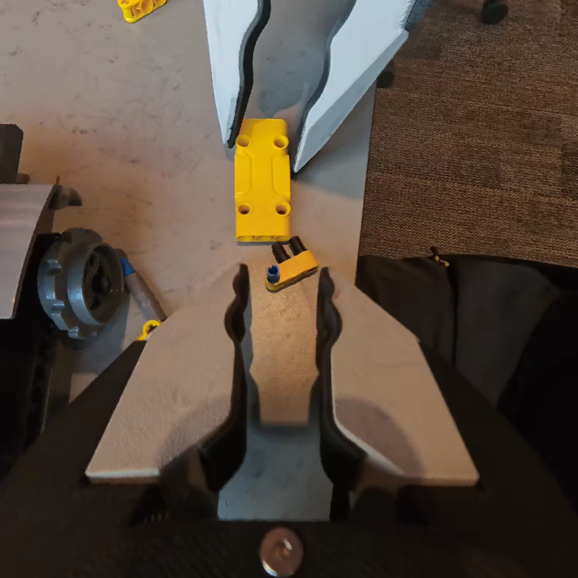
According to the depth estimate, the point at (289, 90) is 17.9 cm from the camera.
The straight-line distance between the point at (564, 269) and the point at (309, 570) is 46.2 cm.
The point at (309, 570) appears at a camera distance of 4.6 cm.
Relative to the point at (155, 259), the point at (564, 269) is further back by 23.9 cm.
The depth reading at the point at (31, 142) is 16.7 cm.
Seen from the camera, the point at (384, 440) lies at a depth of 6.8 cm.
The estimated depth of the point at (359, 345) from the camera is 9.2 cm.
